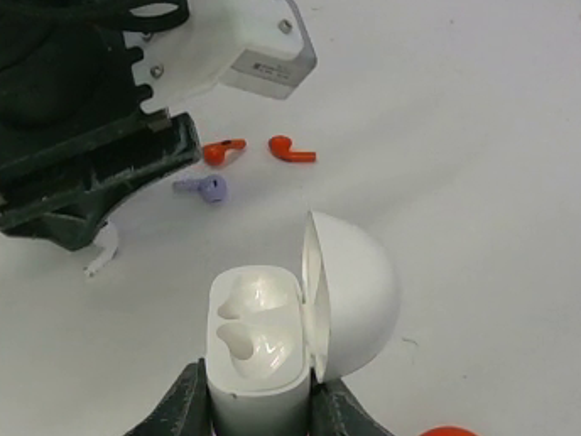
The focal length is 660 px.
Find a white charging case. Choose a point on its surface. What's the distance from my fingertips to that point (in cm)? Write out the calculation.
Where the fingertips would meet: pixel (263, 377), depth: about 14.9 cm
White charging case: pixel (281, 333), depth: about 13.3 cm
Forward = object depth - fingertip depth = 13.3 - 14.9 = -1.6 cm
Right of the fingertips: about 0.4 cm
Down from the fingertips: about -1.1 cm
Distance = sqrt(forward^2 + right^2 + down^2) = sqrt((-1.6)^2 + 0.4^2 + (-1.1)^2) = 2.0 cm
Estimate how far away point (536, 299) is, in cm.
38.9
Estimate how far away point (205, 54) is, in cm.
24.9
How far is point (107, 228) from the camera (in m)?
0.376
